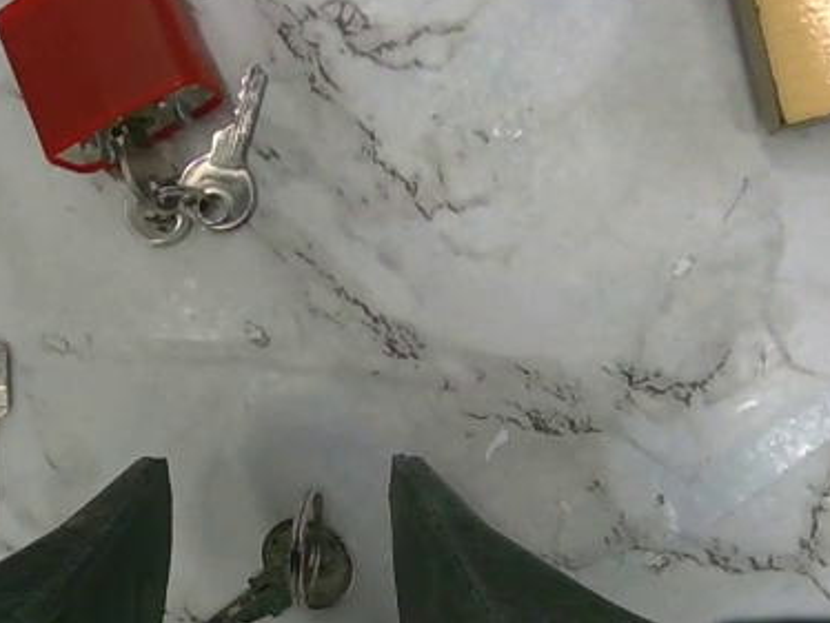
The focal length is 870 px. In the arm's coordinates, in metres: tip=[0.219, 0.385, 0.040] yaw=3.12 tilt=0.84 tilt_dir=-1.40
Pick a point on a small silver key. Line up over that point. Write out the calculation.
Small silver key: pixel (276, 586)
Where the gripper would land: (311, 455)
Gap right in the image ≈ -0.007 m
Gap up in the image ≈ -0.027 m
Image right, in the arm's axes = (cos(yaw), sin(yaw)) = (cos(3.12), sin(3.12)) = (-1.000, 0.022)
Image up, in the arm's axes = (-sin(yaw), cos(yaw)) = (-0.022, -1.000)
Move = gap right × image right + gap up × image up = -0.007 × (-1.000, 0.022) + (-0.027) × (-0.022, -1.000) = (0.008, 0.027) m
New position = tip + move = (0.219, 0.385) + (0.008, 0.027) = (0.227, 0.412) m
Distance to move = √(0.008² + 0.027²) = 0.028 m
Lined up before the move (within 0.02 m)? 0.028 ≥ 0.02, so no
